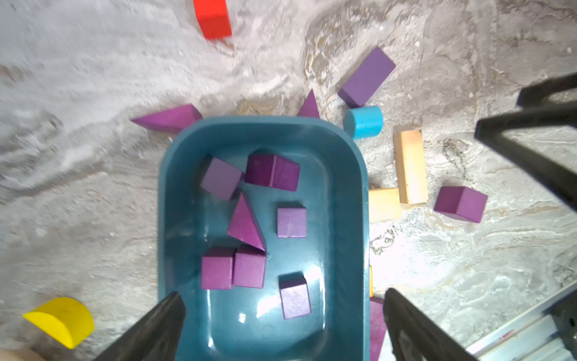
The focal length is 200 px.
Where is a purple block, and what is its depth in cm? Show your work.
Position in the image: (361, 85)
Edges: (356, 70), (377, 88)
Size in pixels = √((377 - 356)² + (88 - 70)²) = 28 px
True size ≈ 2.9 cm
Distance = focal length · true size / size in pixels = 200 · 2.9 / 28 = 20.7 cm
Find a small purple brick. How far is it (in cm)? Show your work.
Position in the image: (295, 300)
Edges: (281, 300), (308, 296)
Size in pixels = √((308 - 281)² + (300 - 296)²) = 27 px
True size ≈ 2.8 cm
Distance = focal length · true size / size in pixels = 200 · 2.8 / 27 = 20.7 cm
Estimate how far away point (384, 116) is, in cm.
23.0
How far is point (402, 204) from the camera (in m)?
0.23
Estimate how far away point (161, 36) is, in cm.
21.3
